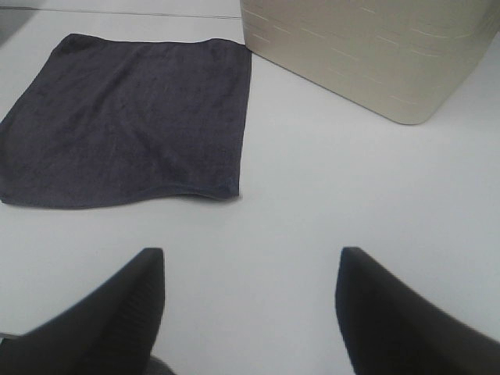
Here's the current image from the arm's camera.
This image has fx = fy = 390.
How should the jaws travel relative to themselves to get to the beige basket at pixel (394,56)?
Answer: right 17.4 cm; up 3.7 cm; forward 36.5 cm
